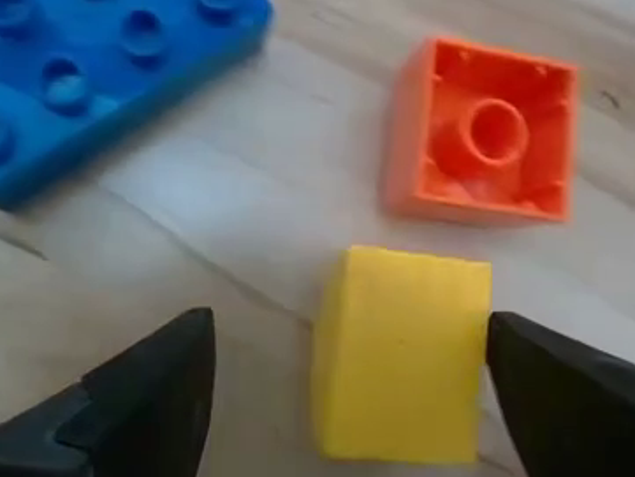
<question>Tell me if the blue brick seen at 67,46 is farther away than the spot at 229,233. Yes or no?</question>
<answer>No</answer>
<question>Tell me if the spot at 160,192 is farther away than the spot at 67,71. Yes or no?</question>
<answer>Yes</answer>
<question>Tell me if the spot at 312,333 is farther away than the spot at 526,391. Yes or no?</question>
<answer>Yes</answer>
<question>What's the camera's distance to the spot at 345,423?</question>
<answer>103 mm</answer>
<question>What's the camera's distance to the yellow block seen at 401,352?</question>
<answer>106 mm</answer>
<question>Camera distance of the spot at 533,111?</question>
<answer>120 mm</answer>
